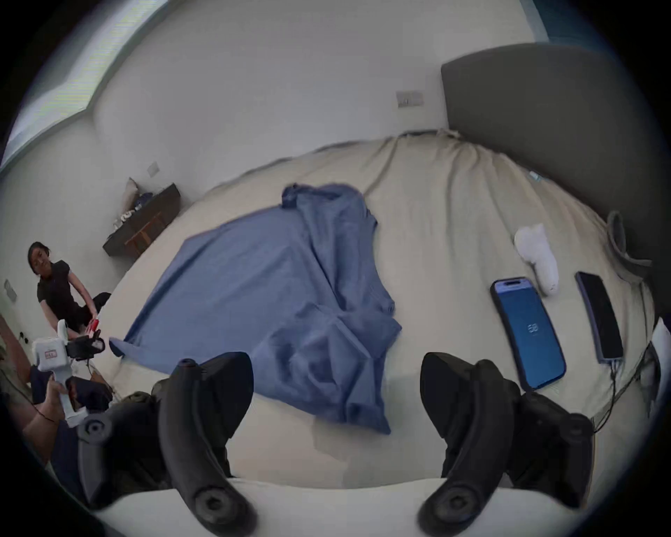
Pixel (248, 258) vs pixel (501, 232): how much deeper into the scene is the first, in meters? Answer: Roughly 0.135 metres
Which would the camera see as farther away: pixel (329, 253) or pixel (440, 140)? Answer: Pixel (440, 140)
Guess how far pixel (175, 288) is from the lens. [meters] Answer: Roughly 0.414 metres
depth of pixel (388, 405)
[meters] Answer: Roughly 0.165 metres
What's the range from the camera to pixel (435, 144), in meters? Answer: Roughly 0.769 metres
Work out how far pixel (248, 258) is from pixel (329, 253). [meters] Answer: Roughly 0.204 metres
what is distance between pixel (435, 144) and pixel (388, 405)
[meters] Answer: Roughly 1.052 metres
